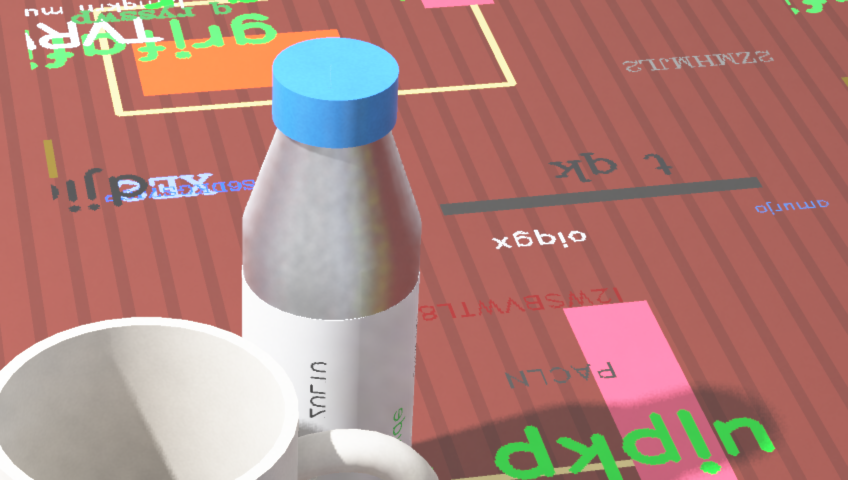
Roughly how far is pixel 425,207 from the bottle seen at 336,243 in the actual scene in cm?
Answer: 21.0 cm
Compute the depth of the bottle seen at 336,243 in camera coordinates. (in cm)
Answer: 55.8 cm
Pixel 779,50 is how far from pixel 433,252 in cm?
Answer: 19.0 cm
